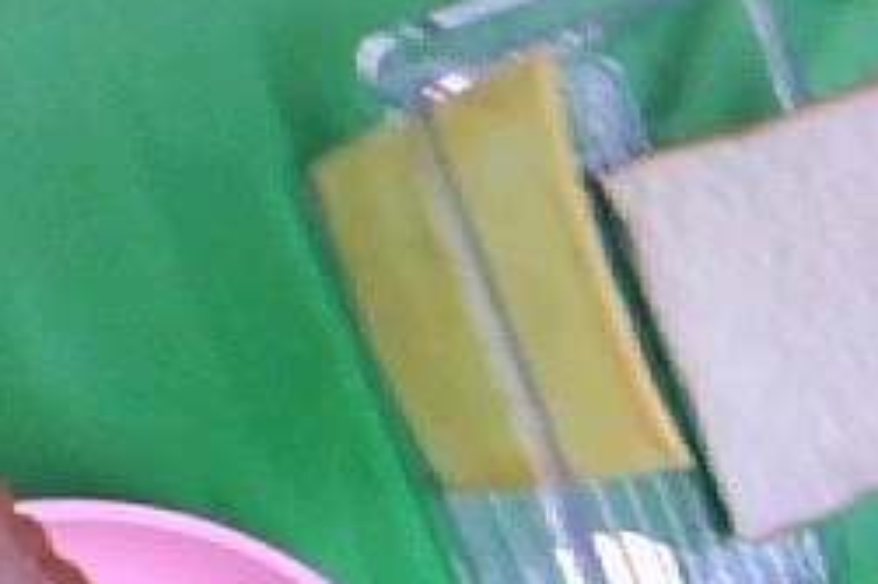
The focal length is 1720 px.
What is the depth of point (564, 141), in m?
0.33
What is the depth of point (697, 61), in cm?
48.2
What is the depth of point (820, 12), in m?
0.54
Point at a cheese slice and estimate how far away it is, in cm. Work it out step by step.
Pixel: (484, 295)
Opposite edges: (430, 117), (555, 478)
Span in the image = √((555 − 430)² + (478 − 117)²) = 382 px
Actual span ≈ 7.8 cm
Depth = focal length × actual span / span in the image = 1720 × 7.8 / 382 = 35.1 cm
